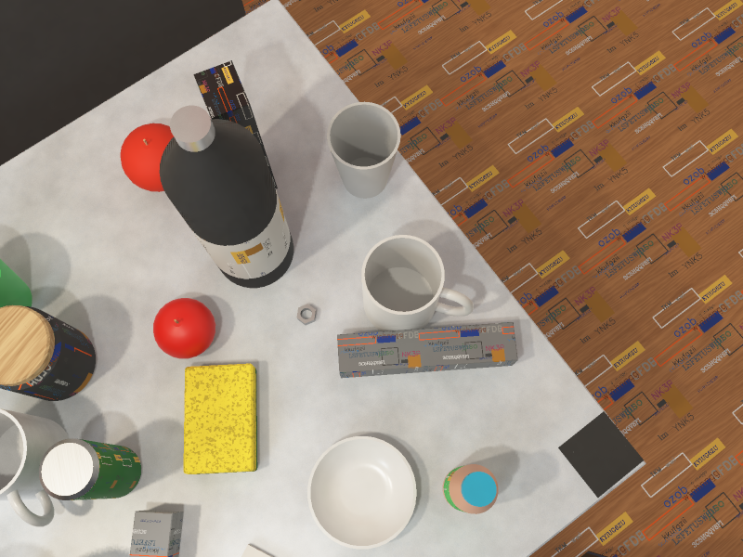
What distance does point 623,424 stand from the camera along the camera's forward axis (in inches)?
58.14

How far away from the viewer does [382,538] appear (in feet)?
2.488

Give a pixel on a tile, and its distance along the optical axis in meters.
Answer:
(601, 454), 0.798 meters

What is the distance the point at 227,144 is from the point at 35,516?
399 mm

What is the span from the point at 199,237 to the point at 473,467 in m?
0.330

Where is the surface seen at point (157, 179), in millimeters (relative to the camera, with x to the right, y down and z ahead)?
(-232, -107, 829)

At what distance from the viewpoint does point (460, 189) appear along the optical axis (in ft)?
5.267

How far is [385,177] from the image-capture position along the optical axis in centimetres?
83.1

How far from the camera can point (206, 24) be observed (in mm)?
1159

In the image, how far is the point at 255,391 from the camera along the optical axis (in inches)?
32.03

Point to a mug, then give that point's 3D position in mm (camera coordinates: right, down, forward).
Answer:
[406, 285], at (38, 8, 845)

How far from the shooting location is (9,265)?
2.811 feet

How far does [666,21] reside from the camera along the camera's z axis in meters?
1.708

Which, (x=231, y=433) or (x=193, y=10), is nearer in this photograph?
(x=231, y=433)

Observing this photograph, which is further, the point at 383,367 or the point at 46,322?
the point at 383,367

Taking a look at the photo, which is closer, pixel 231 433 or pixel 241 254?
pixel 241 254

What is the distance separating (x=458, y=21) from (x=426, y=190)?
96.6 cm

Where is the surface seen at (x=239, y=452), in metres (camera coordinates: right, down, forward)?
(-0.134, 0.176, 0.774)

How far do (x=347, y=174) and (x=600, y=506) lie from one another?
3.119 feet
